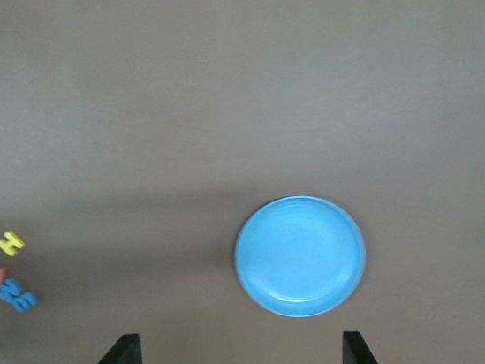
Prompt: whats the distance gripper tips -> the blue plate at <299, 255>
Options: 38.9 centimeters | 340.9 centimeters | 165.3 centimeters | 80.2 centimeters
Response: 38.9 centimeters

